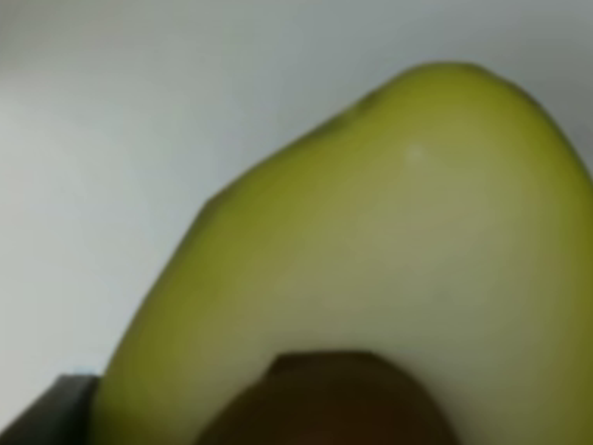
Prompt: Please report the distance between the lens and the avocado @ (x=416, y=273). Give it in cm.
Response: It's 9.3 centimeters away.

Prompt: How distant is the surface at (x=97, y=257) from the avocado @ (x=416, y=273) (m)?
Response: About 0.099 meters.

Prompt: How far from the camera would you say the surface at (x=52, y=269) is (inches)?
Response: Around 7.1 inches.

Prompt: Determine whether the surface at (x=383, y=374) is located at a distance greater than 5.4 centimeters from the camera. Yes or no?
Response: yes

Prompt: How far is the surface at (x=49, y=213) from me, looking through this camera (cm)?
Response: 17.8 centimeters from the camera.

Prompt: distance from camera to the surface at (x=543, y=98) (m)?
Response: It's about 0.160 meters away.

